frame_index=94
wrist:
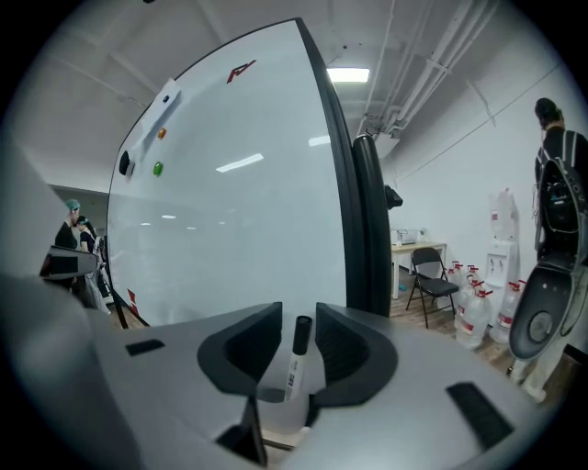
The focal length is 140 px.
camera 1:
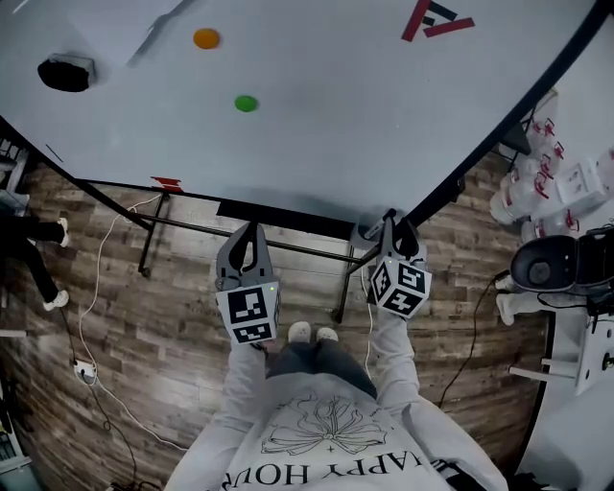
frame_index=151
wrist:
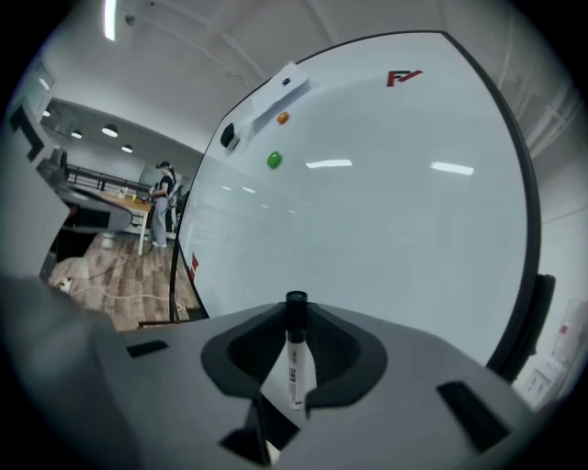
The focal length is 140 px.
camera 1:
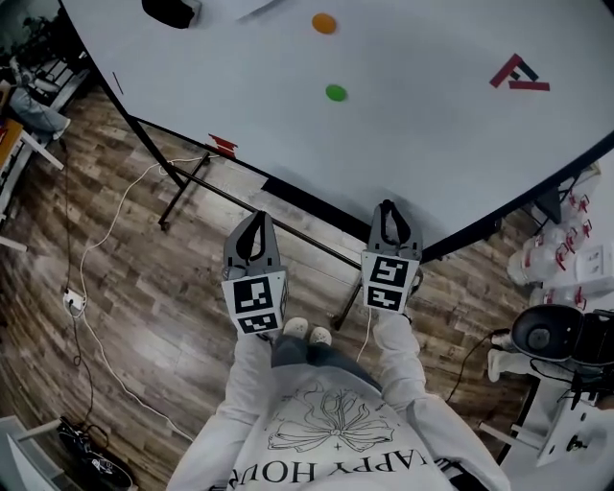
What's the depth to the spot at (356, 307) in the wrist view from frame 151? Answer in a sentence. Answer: The spot at (356, 307) in the wrist view from frame 151 has a depth from the camera of 11.6 centimeters.
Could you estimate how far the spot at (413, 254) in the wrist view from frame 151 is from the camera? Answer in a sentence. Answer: The spot at (413, 254) in the wrist view from frame 151 lies at roughly 9.6 centimeters from the camera.
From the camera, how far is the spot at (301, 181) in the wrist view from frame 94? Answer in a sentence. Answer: The z-distance from the camera to the spot at (301, 181) in the wrist view from frame 94 is 13.5 centimeters.
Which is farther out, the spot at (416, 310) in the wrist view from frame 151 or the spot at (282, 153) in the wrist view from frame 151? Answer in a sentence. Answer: In terms of distance to the camera, between the spot at (416, 310) in the wrist view from frame 151 and the spot at (282, 153) in the wrist view from frame 151 the larger belongs to the spot at (282, 153) in the wrist view from frame 151.
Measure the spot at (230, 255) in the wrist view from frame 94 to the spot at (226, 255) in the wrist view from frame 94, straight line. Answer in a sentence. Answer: The distance separating the spot at (230, 255) in the wrist view from frame 94 and the spot at (226, 255) in the wrist view from frame 94 is roughly 0.6 centimeters.
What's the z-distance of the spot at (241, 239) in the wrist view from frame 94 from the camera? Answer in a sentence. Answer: The camera is separated from the spot at (241, 239) in the wrist view from frame 94 by 15.0 centimeters.
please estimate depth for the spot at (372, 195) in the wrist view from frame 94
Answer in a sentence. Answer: In camera coordinates, the spot at (372, 195) in the wrist view from frame 94 has a depth of 11.1 centimeters.
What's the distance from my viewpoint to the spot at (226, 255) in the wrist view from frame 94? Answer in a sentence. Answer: Looking through the camera, the spot at (226, 255) in the wrist view from frame 94 is about 15.6 centimeters away.
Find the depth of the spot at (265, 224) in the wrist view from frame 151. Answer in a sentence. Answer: The photo places the spot at (265, 224) in the wrist view from frame 151 at a depth of 21.6 centimeters.
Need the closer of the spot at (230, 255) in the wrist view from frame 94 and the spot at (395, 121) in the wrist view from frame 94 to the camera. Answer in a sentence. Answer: The spot at (230, 255) in the wrist view from frame 94 and the spot at (395, 121) in the wrist view from frame 94 differ in depth, and the closer of them is the spot at (230, 255) in the wrist view from frame 94.
